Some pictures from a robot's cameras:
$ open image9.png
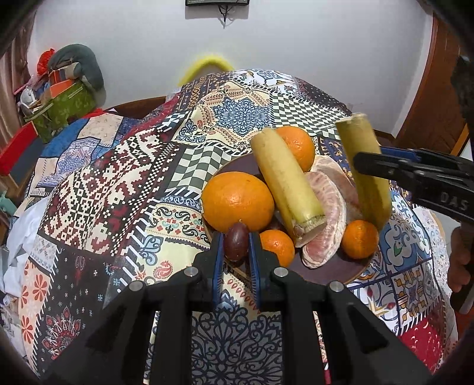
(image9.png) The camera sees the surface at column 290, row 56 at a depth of 1021 mm.
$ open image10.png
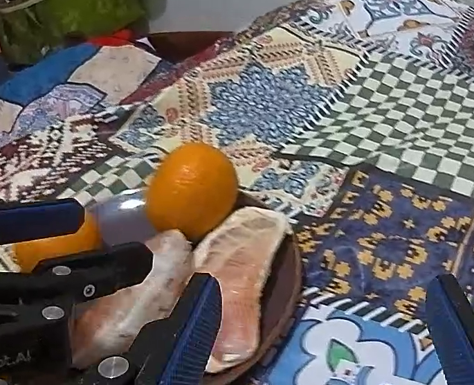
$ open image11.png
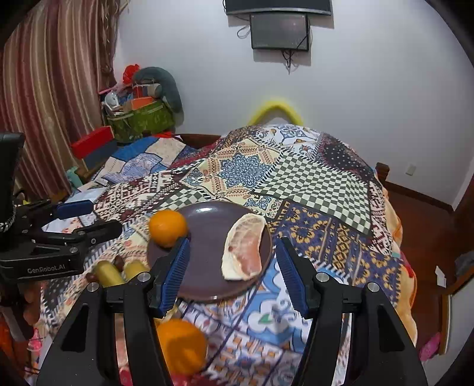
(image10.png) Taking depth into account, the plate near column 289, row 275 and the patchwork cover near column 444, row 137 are 196 mm apart.
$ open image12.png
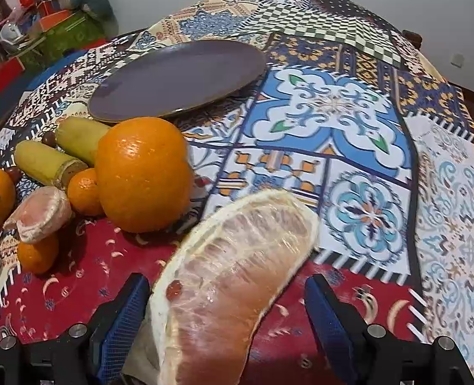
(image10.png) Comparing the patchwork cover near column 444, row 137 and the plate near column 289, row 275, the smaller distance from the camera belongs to the plate.
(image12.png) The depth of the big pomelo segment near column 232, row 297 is 104 mm.
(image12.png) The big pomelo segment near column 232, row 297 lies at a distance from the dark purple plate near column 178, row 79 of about 241 mm.
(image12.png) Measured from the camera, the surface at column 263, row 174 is 160 mm away.
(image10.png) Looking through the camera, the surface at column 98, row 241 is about 270 mm away.
